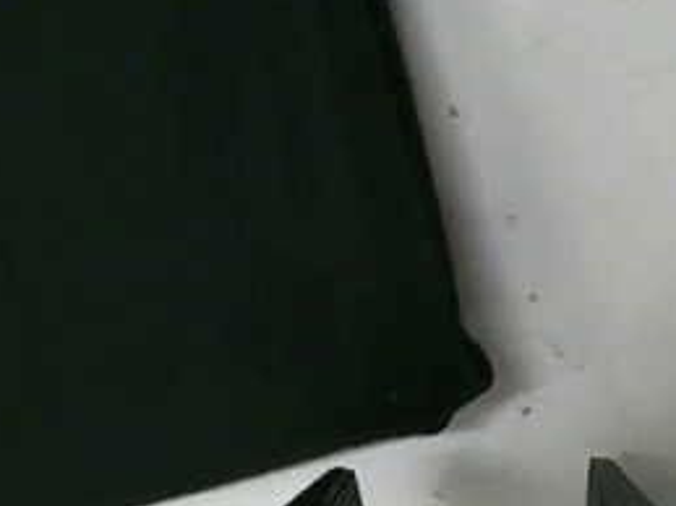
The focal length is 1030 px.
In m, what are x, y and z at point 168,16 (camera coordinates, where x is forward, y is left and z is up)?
(0.198, 0.030, 0.042)

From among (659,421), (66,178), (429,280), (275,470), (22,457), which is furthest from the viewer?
(22,457)

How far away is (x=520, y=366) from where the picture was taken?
15.6 cm

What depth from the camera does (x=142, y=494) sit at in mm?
228

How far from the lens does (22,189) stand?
0.24 metres

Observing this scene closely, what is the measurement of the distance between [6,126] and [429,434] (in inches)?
5.04

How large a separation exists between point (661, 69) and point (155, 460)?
13.7 cm

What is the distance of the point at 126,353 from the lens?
0.22 metres

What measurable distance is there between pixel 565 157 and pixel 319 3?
4.9 centimetres

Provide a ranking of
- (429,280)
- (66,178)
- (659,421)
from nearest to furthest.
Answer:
(659,421), (429,280), (66,178)

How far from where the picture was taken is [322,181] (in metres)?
0.18

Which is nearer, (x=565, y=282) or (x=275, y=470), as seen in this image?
(x=565, y=282)

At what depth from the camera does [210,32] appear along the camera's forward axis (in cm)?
19.0

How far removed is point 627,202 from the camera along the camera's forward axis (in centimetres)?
14.0

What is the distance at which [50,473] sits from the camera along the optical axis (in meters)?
0.25

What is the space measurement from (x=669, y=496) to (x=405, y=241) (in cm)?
5.7

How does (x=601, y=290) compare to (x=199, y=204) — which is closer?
(x=601, y=290)

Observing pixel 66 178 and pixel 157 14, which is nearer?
pixel 157 14

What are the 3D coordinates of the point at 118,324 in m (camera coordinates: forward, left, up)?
(0.222, 0.045, -0.015)

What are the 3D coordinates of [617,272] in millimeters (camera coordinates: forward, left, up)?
(142, -39, -3)

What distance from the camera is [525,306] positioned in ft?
0.51

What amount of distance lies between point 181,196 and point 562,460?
0.09 meters
